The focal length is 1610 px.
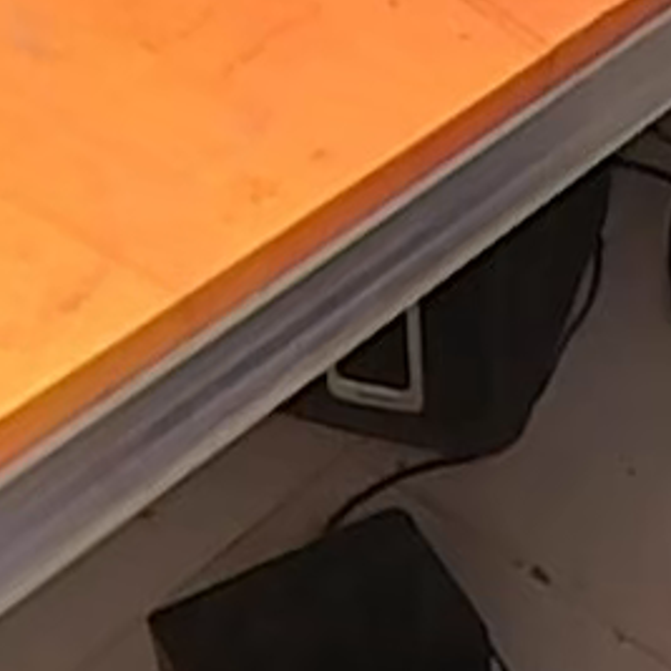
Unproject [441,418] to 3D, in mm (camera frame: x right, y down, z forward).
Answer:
(66, 52, 999)

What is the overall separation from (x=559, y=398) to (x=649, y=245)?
116 mm

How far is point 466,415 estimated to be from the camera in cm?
100.7

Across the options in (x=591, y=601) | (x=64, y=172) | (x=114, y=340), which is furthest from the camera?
(x=591, y=601)

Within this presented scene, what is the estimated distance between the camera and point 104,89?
348 millimetres

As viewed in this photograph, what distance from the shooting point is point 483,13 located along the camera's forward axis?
0.362 m

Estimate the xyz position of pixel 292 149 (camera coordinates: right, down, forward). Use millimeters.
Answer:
(-8, -37, 326)

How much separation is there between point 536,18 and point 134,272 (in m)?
0.117

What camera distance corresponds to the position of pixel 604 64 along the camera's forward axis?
37.0cm

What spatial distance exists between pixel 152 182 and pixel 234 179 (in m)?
0.016

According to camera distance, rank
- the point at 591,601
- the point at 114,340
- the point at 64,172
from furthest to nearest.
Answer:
1. the point at 591,601
2. the point at 64,172
3. the point at 114,340

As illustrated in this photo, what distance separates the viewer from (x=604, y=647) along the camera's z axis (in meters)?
0.857

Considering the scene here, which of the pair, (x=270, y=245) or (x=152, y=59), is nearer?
(x=270, y=245)

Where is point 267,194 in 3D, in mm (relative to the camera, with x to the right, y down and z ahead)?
(-13, -27, 316)

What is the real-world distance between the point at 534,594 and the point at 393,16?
568 mm

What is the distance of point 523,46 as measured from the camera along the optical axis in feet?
1.151

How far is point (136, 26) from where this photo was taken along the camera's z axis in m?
0.364

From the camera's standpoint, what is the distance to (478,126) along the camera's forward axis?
13.45 inches

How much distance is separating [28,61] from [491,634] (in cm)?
56.1

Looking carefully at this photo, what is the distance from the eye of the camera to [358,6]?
0.367 m

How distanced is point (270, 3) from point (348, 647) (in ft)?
1.669

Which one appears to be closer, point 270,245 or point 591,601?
point 270,245

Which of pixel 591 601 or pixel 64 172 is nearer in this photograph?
pixel 64 172
